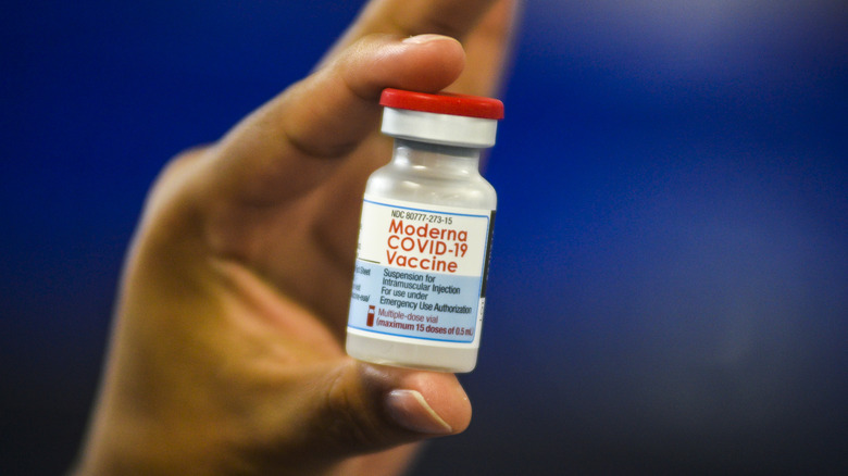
<question>From the camera, how far is the vial label at (421, 272)?</question>
<answer>198 mm.</answer>
<question>Would you say the vaccine vial at (426, 235) lies more than 100 mm from where the camera is?</question>
<answer>Yes.</answer>
<question>Nearer to camera: point (281, 140), or the red plastic cap at (444, 103)?</question>
<answer>The red plastic cap at (444, 103).</answer>
